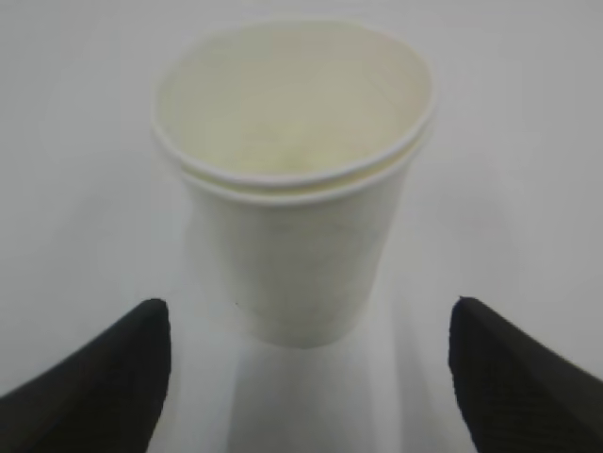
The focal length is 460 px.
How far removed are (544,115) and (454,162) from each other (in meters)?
0.071

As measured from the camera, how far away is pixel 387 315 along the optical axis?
168mm

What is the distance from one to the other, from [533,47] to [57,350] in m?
0.325

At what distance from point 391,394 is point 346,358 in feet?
0.059

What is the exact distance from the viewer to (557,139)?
24.2cm

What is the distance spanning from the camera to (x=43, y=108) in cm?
26.3

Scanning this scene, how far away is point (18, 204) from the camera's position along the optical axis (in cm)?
20.8

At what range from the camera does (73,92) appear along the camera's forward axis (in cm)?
27.4

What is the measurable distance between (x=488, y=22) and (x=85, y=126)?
0.285 m

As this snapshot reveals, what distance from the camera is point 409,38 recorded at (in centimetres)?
32.5

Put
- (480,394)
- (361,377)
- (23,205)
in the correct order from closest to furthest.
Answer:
(480,394), (361,377), (23,205)

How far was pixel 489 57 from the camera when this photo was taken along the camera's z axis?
306 mm

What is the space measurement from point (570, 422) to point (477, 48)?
0.964 ft

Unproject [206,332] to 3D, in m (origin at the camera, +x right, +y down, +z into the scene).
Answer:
(-0.033, 0.042, 0.162)

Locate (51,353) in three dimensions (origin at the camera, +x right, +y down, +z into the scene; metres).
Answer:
(-0.084, 0.048, 0.158)

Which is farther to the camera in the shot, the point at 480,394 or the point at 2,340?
the point at 2,340

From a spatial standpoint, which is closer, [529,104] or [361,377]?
[361,377]

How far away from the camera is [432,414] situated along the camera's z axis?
14.3 cm

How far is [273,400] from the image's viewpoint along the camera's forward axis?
0.146 meters

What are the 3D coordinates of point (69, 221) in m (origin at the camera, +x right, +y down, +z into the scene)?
(-0.100, 0.004, 0.201)

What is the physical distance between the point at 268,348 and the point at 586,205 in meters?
0.154

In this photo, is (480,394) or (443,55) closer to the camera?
(480,394)

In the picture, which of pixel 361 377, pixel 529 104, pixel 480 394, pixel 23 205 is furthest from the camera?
pixel 529 104
